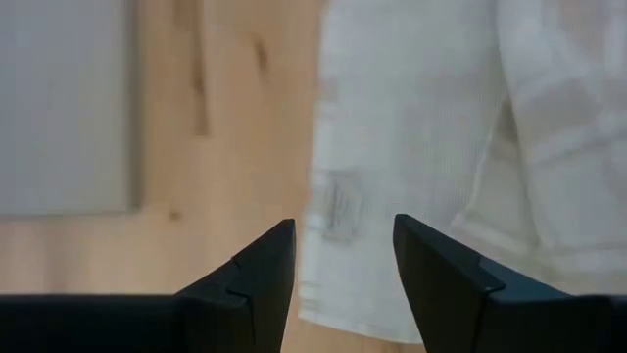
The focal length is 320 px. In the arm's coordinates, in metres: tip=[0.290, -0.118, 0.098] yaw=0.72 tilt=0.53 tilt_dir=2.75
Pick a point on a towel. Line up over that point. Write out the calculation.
Towel: at (441, 147)
Spot straight below the gripper: (371, 226)
Gap right in the image ≈ 0.044 m
Gap up in the image ≈ 0.049 m
Image right, in the arm's axes = (cos(yaw), sin(yaw)) = (cos(0.72), sin(0.72)) = (0.752, 0.659)
Image up, in the arm's axes = (-sin(yaw), cos(yaw)) = (-0.659, 0.752)
Move = gap right × image right + gap up × image up = 0.044 × (0.752, 0.659) + 0.049 × (-0.659, 0.752) = (0.001, 0.066) m
Target = tip + move = (0.290, -0.118) + (0.001, 0.066) = (0.291, -0.052) m
Distance to move = √(0.001² + 0.066²) = 0.066 m
Lined up before the move (within 0.02 m)? 0.066 ≥ 0.02, so no
